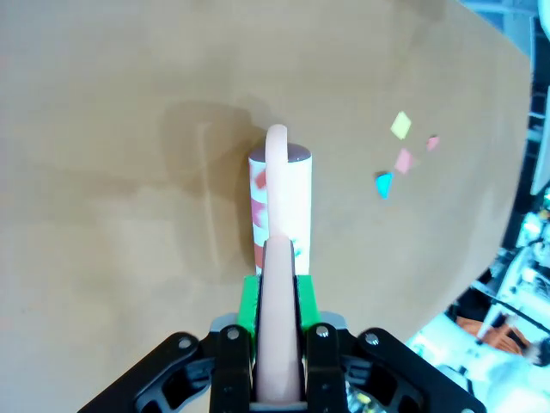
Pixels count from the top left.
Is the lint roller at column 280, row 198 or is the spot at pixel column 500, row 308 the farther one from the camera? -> The spot at pixel column 500, row 308 is more distant.
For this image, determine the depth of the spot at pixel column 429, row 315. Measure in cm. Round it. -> The camera is 55 centimetres from the spot at pixel column 429, row 315.
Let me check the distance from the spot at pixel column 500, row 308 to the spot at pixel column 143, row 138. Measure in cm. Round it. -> The distance is about 237 centimetres.
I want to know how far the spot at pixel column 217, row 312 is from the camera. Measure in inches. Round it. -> 10 inches from the camera.
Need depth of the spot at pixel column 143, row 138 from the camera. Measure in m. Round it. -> The depth is 0.17 metres.
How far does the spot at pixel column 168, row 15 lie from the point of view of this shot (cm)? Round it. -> About 15 centimetres.
